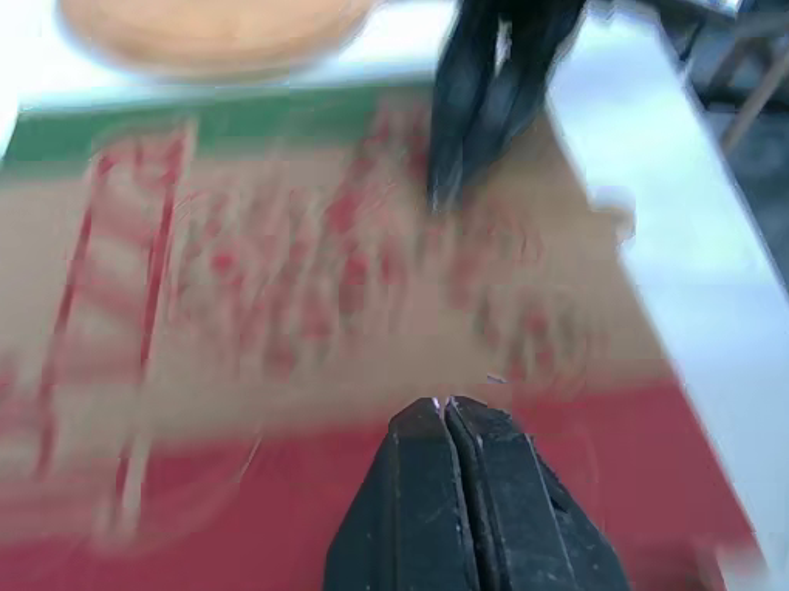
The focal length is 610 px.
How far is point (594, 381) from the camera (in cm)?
14.8
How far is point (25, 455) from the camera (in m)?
0.137
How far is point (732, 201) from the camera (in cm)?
32.0
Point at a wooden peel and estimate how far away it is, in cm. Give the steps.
Location: (194, 33)
Endpoints: (75, 32), (348, 32)
Size in the image = 348 - 75 = 273 px
Physical size ~ 16.5 cm
Distance = focal length * physical size / size in the image = 610 * 16.5 / 273 = 36.9 cm
